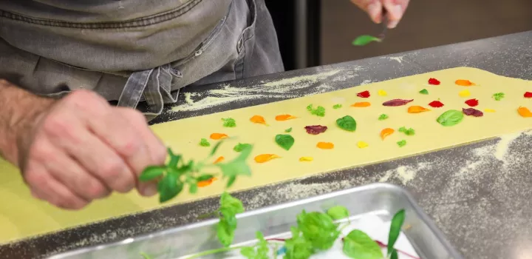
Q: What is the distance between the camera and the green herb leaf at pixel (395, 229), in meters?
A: 0.606 m.
